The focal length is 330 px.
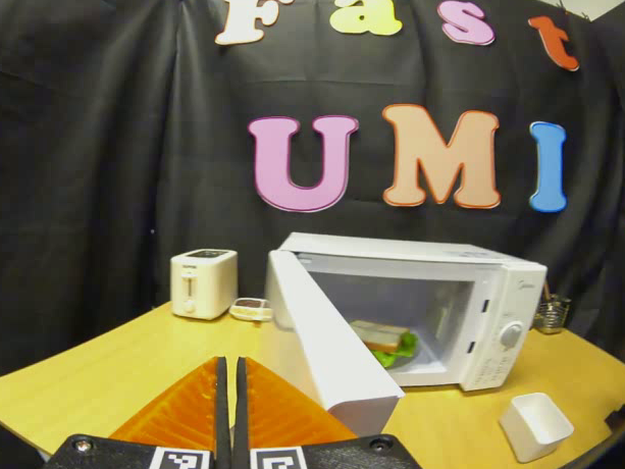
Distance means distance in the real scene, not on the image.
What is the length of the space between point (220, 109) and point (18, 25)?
0.651m

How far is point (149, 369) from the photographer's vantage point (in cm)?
43.1

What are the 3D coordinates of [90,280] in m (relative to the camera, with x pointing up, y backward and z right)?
(-0.136, -0.632, -0.515)

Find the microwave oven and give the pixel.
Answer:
(424,303)

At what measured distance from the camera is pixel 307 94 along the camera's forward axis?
84.0 centimetres

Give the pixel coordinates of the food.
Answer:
[388, 341]

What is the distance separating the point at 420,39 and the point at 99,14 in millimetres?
932

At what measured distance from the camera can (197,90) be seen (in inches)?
35.55

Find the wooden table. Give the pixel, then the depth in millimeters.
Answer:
[88, 379], 352 millimeters

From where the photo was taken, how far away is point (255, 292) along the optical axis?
3.077 feet

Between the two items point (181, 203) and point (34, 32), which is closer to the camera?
point (34, 32)

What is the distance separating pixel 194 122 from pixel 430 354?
931 mm

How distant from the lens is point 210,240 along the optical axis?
0.930 metres

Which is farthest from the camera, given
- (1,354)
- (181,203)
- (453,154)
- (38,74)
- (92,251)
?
(181,203)

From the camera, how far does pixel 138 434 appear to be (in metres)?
0.073

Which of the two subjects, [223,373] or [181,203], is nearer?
[223,373]

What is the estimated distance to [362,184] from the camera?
0.828 m

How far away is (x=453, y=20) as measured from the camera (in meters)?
0.774

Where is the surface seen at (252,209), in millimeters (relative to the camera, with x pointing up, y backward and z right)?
(81, -913, -170)

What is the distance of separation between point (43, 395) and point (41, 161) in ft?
1.661
